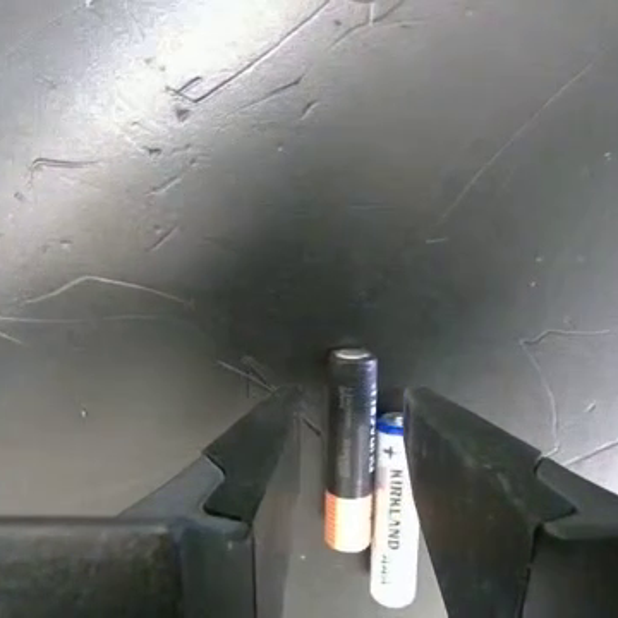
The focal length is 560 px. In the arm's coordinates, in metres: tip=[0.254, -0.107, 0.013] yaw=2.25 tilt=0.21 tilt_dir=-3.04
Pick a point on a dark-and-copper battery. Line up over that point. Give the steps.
Dark-and-copper battery: at (351, 447)
Spot straight below the gripper: (348, 409)
Offset right in the image: about 0.001 m
Offset up in the image: about -0.007 m
Image right, in the arm's axes = (cos(yaw), sin(yaw)) = (cos(2.25), sin(2.25)) = (-0.628, 0.778)
Image up, in the arm's axes = (-sin(yaw), cos(yaw)) = (-0.778, -0.628)
Move = offset right * image right + offset up * image up = 0.001 * (-0.628, 0.778) + (-0.007) * (-0.778, -0.628) = (0.005, 0.005) m
Goal = tip + move = (0.254, -0.107) + (0.005, 0.005) = (0.259, -0.102) m
Length of the move = sqrt(0.005^2 + 0.005^2) = 0.007 m
Lined up before moving (within 0.02 m)? 0.007 < 0.02, so yes
